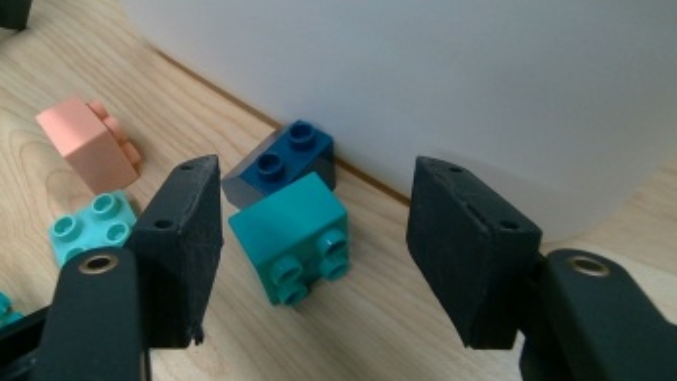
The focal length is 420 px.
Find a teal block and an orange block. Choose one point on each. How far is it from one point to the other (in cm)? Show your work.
Teal block: pixel (289, 229), depth ≈ 12.4 cm
Orange block: pixel (82, 131), depth ≈ 16.3 cm
Gap across the image ≈ 8.5 cm
Depth gap = 16.3 − 12.4 = 3.9 cm
Distance = √(gap across the image² + depth gap²) = √(8.5² + 3.9²) = 9.4 cm
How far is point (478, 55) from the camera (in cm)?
8.8
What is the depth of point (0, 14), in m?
0.26
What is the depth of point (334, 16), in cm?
11.0
